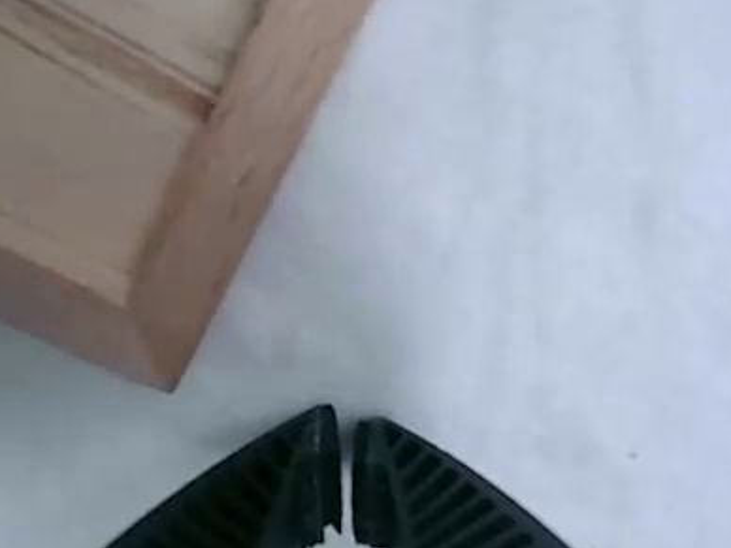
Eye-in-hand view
**Looking at this photo, what's the depth of the spot at (x=618, y=95)? In metres, please.**
0.104 meters.

**How far is the tray at (x=270, y=127) from where the picture was taken? In metres, please.**
0.102 meters.

**What's the camera's distance to the spot at (x=458, y=251)? In metres, please.**
0.112 meters.

**What's the z-distance of the spot at (x=80, y=526) from the camera? In metres, please.**
0.131 meters.

